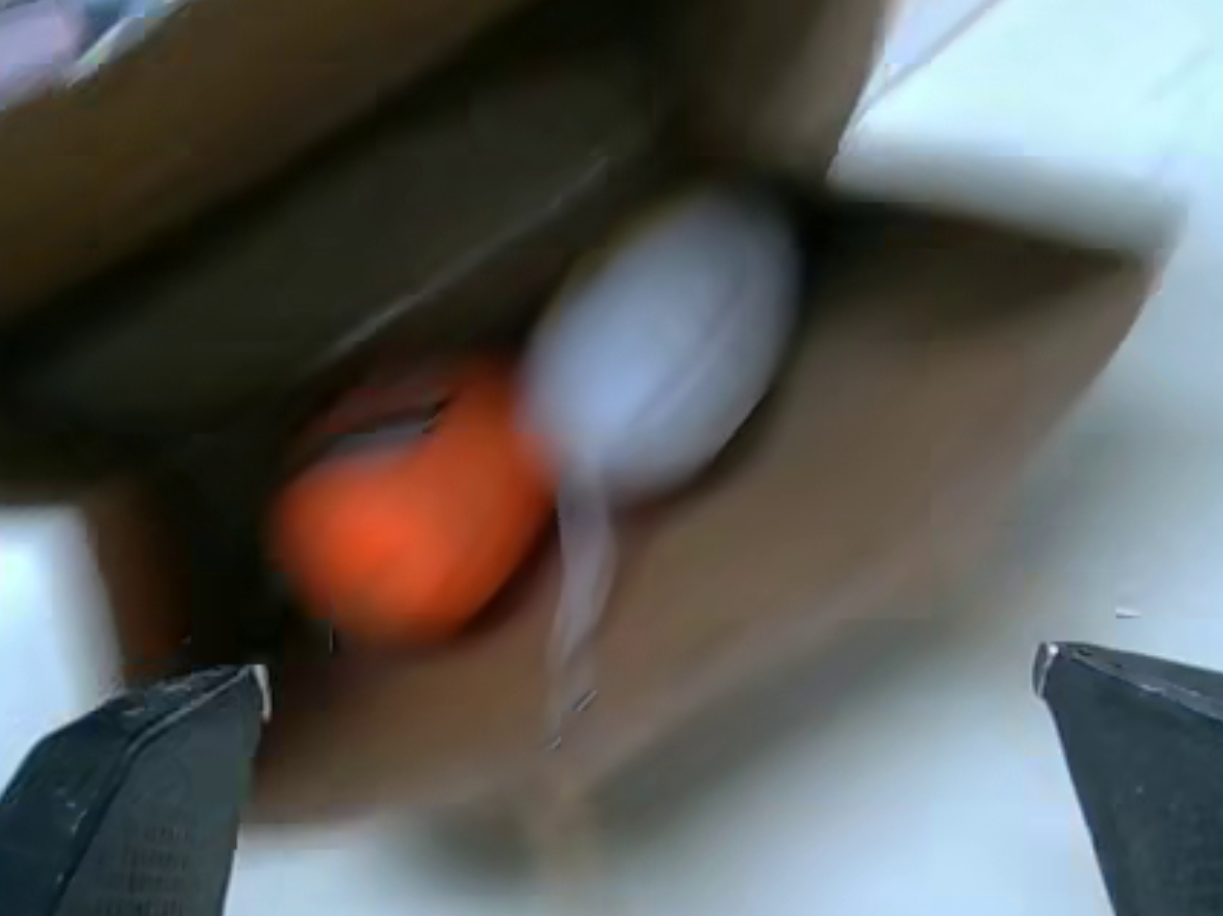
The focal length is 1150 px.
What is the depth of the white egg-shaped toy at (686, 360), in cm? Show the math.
Physical size: about 4.5 cm
Endpoints: (589, 264), (745, 419)
Size in pixels = sqrt((745 - 589)^2 + (419 - 264)^2) = 220 px
Depth = focal length * physical size / size in pixels = 1150 * 4.5 / 220 = 23.5 cm
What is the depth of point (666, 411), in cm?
21.9
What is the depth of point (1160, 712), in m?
0.084
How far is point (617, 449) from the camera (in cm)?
22.1
